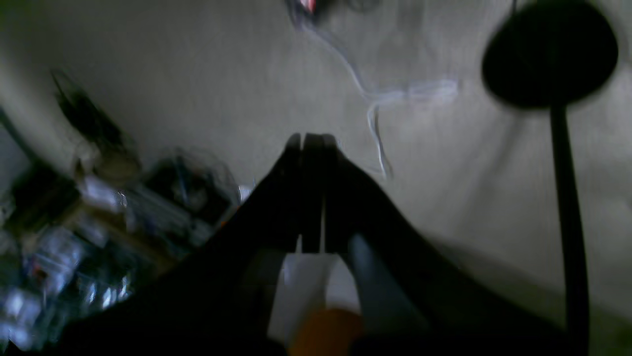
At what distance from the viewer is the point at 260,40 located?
2.389 ft

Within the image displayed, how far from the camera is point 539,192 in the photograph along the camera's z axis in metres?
0.713

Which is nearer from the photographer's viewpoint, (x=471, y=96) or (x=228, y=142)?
(x=471, y=96)

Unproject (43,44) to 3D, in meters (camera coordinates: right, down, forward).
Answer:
(-1.276, -0.624, 1.235)

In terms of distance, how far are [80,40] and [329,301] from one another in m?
1.534

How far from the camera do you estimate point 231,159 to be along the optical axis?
1.313 m

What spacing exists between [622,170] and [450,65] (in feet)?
1.459

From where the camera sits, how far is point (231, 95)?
3.106ft

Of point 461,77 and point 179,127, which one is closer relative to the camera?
point 461,77

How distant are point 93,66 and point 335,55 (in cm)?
118.7

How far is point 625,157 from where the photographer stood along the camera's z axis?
0.557 metres

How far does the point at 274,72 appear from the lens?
79.2 cm

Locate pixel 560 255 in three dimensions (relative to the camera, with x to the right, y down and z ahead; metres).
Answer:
(0.774, 0.247, 0.852)

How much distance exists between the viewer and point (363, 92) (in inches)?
28.10

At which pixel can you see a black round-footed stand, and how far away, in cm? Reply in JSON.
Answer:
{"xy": [550, 55], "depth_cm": 47.0}

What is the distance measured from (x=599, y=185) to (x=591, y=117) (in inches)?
8.06

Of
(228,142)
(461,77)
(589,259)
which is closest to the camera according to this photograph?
(461,77)

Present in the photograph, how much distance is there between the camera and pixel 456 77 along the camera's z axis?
1.927 ft
